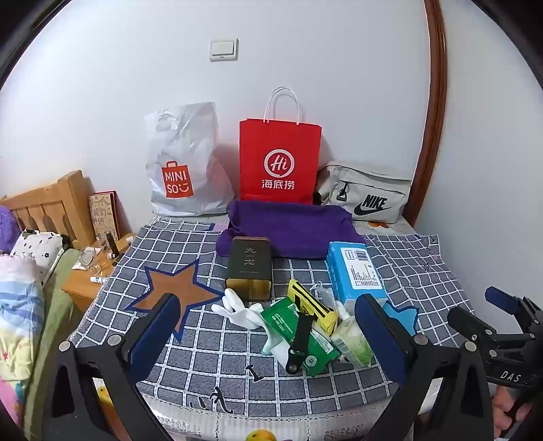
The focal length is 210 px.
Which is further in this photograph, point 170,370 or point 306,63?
point 306,63

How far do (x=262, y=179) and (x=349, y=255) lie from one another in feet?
1.107

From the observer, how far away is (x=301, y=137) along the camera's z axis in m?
0.527

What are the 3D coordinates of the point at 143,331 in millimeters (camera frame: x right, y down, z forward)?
(-53, 40, 70)

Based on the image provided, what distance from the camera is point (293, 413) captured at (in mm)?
206

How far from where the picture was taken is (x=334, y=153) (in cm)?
67.2

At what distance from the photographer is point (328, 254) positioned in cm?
45.9

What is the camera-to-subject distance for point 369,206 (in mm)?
615

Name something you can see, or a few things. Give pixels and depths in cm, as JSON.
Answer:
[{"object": "white glove", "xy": [242, 314], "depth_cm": 30.2}, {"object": "checked cloth", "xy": [210, 353], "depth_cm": 28.1}]

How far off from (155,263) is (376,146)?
0.806m

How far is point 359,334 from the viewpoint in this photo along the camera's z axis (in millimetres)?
270

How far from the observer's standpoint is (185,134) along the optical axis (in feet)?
1.439

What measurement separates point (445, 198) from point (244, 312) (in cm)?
81.2

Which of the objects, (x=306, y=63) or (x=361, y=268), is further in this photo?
(x=306, y=63)

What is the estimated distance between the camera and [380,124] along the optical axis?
602 mm

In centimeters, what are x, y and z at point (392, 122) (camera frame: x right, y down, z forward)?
(46.4, -42.3, 59.3)

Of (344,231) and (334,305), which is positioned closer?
(334,305)

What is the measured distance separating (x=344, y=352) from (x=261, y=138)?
534mm
